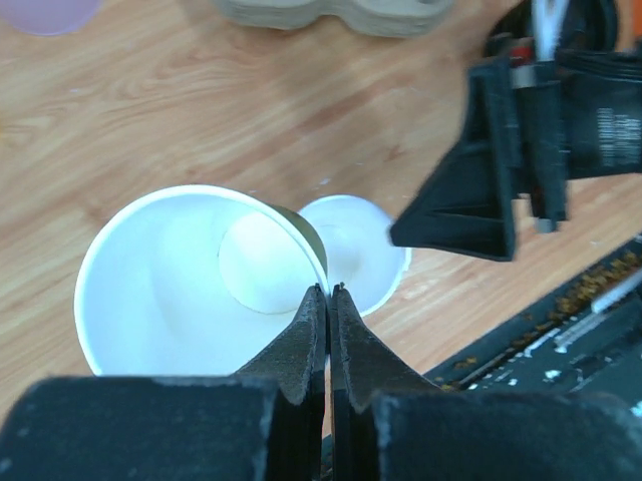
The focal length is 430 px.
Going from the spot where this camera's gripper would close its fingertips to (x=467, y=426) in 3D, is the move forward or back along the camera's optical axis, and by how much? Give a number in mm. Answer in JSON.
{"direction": "back", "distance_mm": 118}

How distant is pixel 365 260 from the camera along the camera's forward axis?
0.324 m

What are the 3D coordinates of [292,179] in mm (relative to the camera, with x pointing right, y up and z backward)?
(-27, 58, -417)

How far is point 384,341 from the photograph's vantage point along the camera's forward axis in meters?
0.420

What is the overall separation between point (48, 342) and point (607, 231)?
1.833 feet

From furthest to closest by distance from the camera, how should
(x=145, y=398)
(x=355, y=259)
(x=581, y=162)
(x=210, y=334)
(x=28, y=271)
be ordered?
(x=28, y=271), (x=355, y=259), (x=581, y=162), (x=210, y=334), (x=145, y=398)

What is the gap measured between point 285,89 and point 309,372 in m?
0.382

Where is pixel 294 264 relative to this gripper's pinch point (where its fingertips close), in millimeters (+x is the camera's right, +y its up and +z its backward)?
(-14, 9, -34)

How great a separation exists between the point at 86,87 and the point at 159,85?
0.065 metres

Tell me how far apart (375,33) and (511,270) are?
0.867ft

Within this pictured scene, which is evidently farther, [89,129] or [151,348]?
[89,129]

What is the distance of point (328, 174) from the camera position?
0.421m

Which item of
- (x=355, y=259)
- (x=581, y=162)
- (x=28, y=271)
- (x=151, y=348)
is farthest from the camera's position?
(x=28, y=271)

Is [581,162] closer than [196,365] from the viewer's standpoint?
No

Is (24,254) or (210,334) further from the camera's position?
(24,254)

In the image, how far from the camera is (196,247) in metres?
0.178

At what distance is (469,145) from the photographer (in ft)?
0.690

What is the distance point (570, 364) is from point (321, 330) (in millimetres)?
434

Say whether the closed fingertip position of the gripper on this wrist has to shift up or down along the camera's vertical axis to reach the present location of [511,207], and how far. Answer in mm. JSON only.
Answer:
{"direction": "up", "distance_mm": 35}

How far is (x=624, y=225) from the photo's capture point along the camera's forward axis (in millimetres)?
451

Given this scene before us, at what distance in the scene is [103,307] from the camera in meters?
0.142

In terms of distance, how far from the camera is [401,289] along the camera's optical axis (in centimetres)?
42.3

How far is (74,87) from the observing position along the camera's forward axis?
40.0 centimetres

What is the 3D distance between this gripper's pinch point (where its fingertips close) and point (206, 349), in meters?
0.059

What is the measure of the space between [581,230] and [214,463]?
502mm

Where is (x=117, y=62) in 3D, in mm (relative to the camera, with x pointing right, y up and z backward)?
(-187, 164, -405)

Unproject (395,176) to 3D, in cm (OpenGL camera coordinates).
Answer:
(7.4, 6.3, -42.7)
